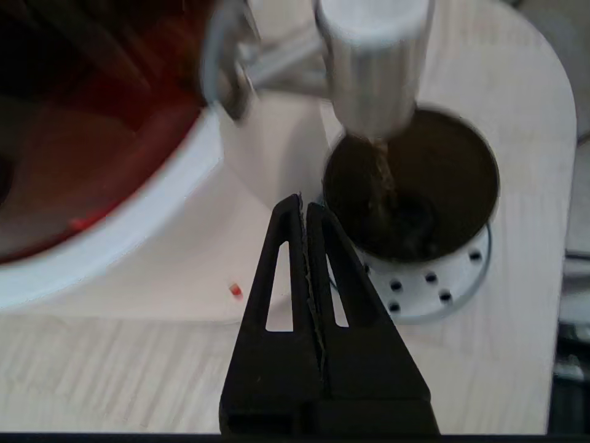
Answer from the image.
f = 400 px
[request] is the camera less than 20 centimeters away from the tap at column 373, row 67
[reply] yep
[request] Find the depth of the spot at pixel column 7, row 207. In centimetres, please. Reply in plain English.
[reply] The camera is 10.4 centimeters from the spot at pixel column 7, row 207.
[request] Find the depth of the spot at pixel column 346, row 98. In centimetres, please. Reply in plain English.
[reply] Depth: 11.4 centimeters.
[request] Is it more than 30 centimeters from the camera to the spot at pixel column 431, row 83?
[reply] yep
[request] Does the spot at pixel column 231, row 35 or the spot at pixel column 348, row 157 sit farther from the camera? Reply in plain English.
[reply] I'd go with the spot at pixel column 348, row 157.
